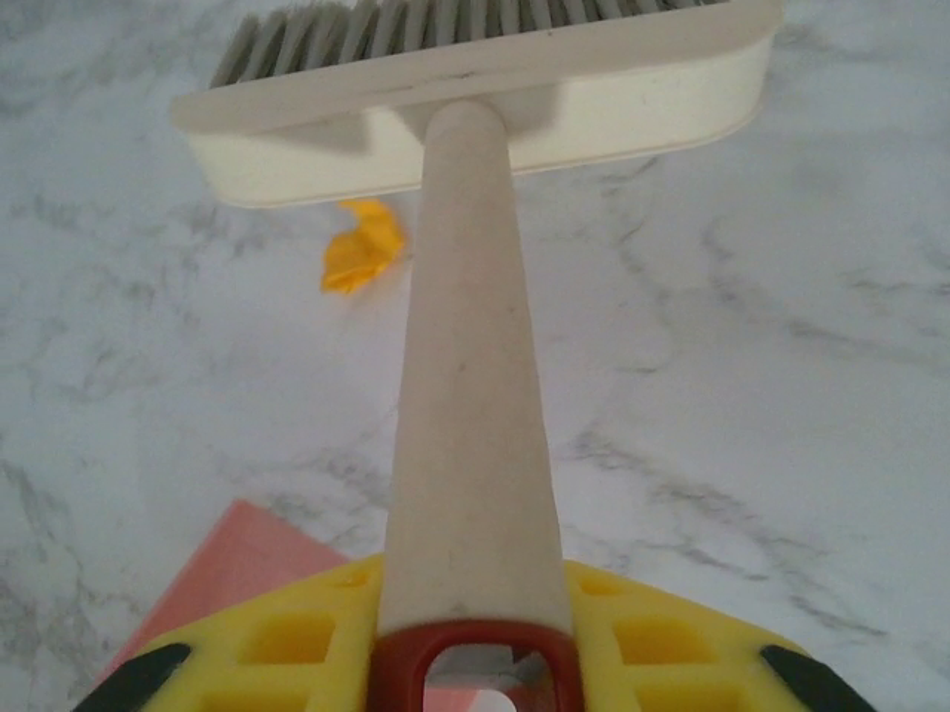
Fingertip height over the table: 16 cm.
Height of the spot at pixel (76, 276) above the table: 0 cm.
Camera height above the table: 25 cm.
